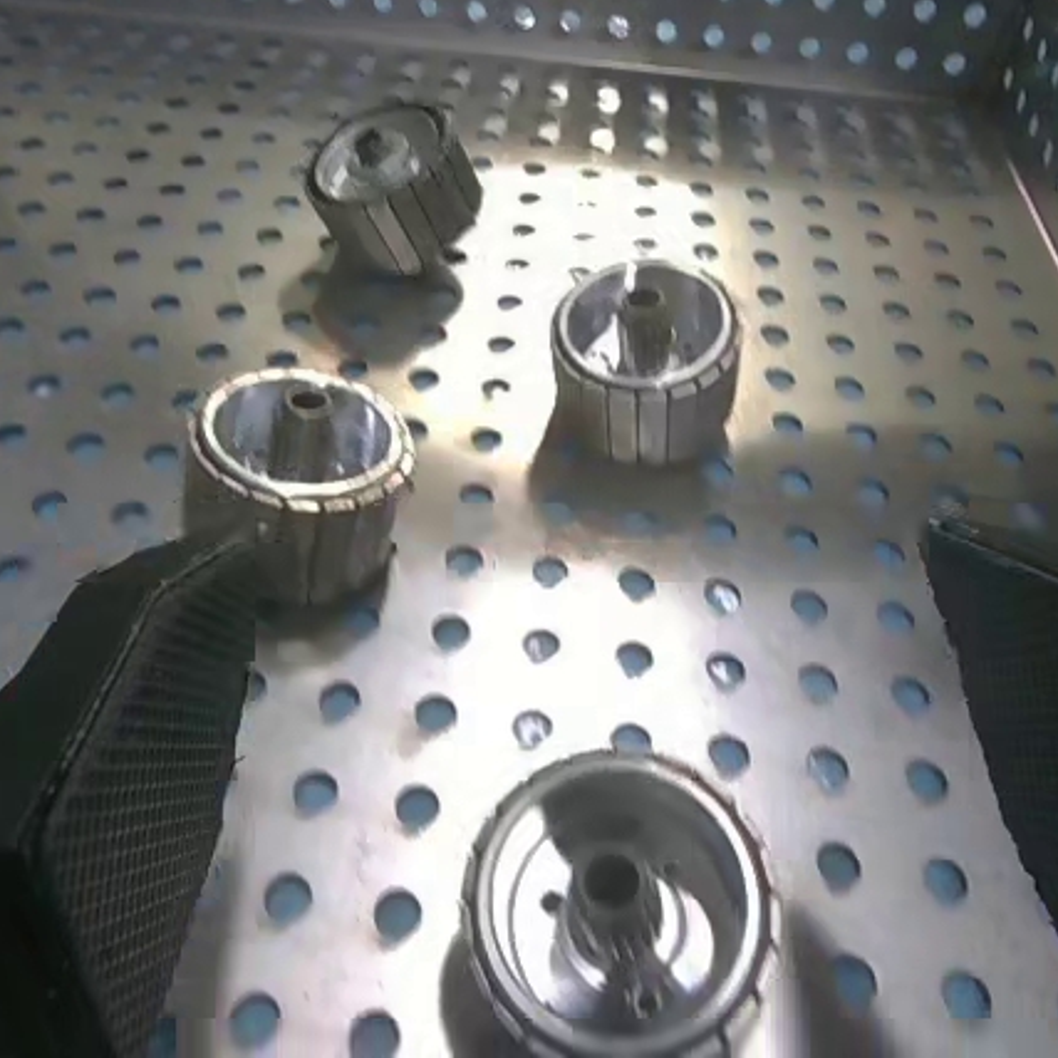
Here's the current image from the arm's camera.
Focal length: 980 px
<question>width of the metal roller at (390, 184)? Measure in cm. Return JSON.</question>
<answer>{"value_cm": 3.5}</answer>
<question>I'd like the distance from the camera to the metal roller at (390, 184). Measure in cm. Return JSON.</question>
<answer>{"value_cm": 21.3}</answer>
